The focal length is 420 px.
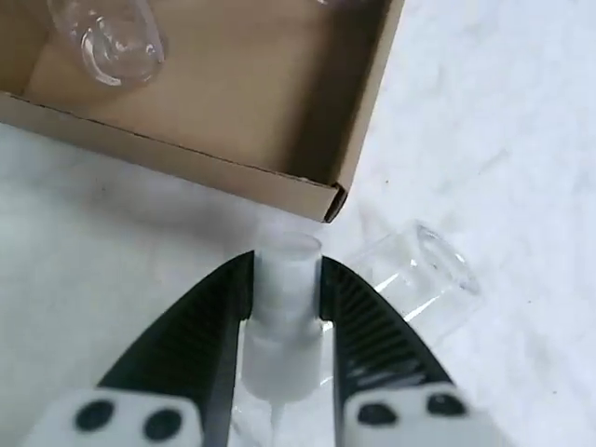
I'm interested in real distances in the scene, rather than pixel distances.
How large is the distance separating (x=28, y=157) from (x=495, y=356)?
0.230 metres

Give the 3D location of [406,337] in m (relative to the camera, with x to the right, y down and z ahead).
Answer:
(0.024, 0.027, 0.100)

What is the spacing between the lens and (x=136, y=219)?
19.2 cm

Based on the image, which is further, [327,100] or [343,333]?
[327,100]

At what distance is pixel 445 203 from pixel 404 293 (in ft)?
0.155

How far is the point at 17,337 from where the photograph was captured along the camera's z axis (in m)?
0.179

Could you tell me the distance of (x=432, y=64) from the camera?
21.4 centimetres

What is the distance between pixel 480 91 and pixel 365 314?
0.502 ft

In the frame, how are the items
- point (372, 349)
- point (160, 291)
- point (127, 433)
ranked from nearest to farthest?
point (127, 433) → point (372, 349) → point (160, 291)

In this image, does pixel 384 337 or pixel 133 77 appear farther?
pixel 133 77

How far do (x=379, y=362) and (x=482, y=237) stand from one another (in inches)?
4.84

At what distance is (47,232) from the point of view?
0.189 m

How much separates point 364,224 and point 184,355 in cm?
11.8

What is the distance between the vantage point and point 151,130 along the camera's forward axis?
0.200 metres

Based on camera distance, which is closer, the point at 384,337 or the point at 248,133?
the point at 384,337

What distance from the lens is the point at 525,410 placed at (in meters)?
0.179

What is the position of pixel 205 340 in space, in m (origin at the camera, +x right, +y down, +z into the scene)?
(-0.024, 0.028, 0.100)

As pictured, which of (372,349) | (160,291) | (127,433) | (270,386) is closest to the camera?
(127,433)

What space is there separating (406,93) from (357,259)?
0.088 m

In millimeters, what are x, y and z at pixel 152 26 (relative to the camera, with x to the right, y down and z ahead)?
(-78, -100, 213)

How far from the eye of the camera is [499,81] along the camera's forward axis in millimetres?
212

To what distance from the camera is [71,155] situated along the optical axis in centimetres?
19.8

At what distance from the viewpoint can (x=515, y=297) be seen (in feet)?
0.619
